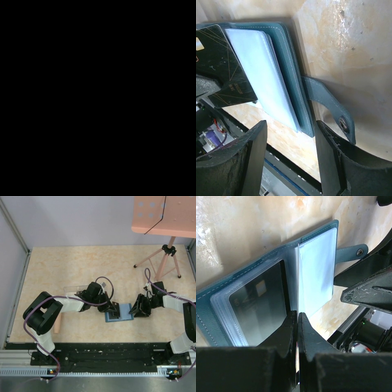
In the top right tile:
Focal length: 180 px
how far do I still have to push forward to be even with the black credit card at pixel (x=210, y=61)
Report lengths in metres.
about 0.055 m
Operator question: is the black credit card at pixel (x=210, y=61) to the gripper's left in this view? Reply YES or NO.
YES
